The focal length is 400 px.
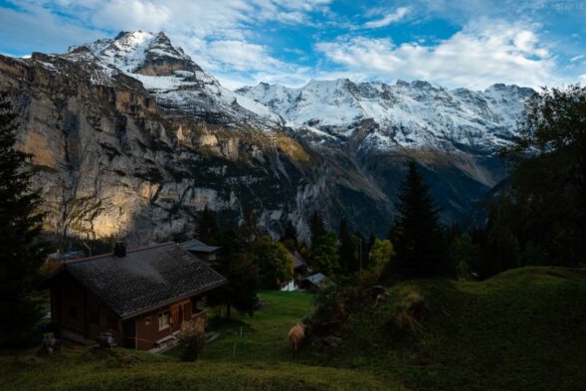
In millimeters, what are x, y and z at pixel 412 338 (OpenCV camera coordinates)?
(5962, 7164, 19950)

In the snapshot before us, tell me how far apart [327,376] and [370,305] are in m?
8.59

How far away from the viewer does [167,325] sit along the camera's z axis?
30182mm

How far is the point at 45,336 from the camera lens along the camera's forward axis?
19676 mm

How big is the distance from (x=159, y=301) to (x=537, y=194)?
82.4 feet

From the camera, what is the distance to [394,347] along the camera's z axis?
64.8 ft

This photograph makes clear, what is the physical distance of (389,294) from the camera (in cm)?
2501

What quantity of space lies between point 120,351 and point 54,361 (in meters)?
2.88

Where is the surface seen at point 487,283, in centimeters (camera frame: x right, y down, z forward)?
(1299, 587, 2678)

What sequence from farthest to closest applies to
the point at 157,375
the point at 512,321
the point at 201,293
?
the point at 201,293 > the point at 512,321 > the point at 157,375

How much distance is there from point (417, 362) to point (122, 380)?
12.4 meters

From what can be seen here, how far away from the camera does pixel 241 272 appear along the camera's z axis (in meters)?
36.4

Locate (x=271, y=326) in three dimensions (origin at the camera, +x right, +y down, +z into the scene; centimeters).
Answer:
(-205, 1228, 3725)

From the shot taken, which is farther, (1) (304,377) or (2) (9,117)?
(2) (9,117)

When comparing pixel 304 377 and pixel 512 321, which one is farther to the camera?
pixel 512 321

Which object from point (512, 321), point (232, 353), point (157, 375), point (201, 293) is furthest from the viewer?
point (201, 293)

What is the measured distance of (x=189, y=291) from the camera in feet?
103

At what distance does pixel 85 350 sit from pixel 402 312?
16405mm

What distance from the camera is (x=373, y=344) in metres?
20.3

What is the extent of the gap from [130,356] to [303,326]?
30.2 ft

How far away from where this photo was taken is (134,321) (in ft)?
89.3

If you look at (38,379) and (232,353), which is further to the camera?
(232,353)

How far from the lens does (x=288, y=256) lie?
73.7 meters
